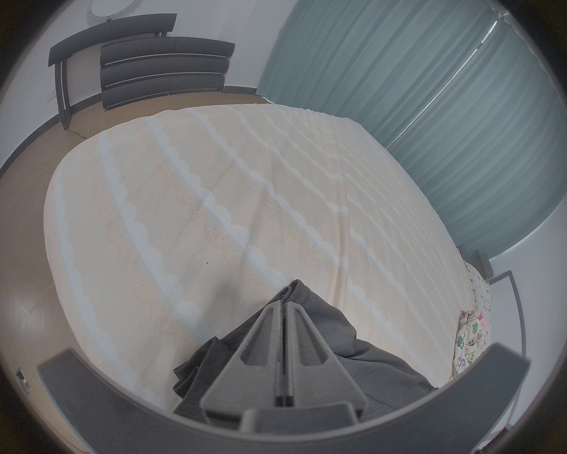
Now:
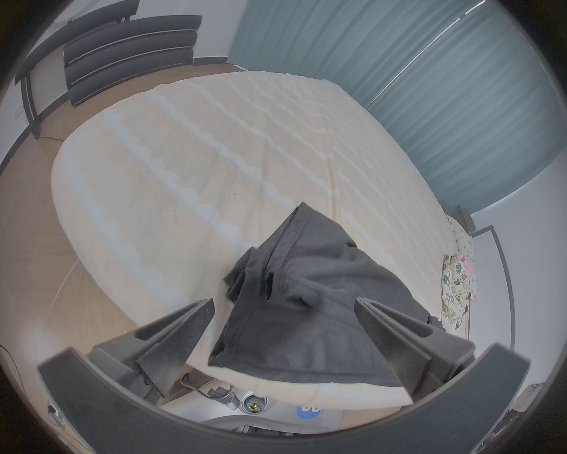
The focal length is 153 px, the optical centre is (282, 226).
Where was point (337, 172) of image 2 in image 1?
[349, 230]
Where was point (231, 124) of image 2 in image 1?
[228, 165]
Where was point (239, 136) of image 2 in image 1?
[233, 182]
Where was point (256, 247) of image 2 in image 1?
[220, 338]
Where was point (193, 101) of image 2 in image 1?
[192, 133]
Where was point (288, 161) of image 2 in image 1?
[289, 217]
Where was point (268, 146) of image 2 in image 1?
[267, 196]
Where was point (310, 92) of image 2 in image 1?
[329, 130]
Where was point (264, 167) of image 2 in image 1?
[255, 225]
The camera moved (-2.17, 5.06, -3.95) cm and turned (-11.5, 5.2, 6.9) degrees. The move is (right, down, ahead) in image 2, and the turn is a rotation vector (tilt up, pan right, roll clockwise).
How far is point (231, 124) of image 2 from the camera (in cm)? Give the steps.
Same point in image 1: (228, 165)
Lens distortion: too large to triangulate
Estimated depth ≈ 20.3 cm
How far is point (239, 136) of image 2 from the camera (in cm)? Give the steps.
Same point in image 1: (233, 182)
Lens distortion: too large to triangulate
Estimated depth ≈ 19.8 cm
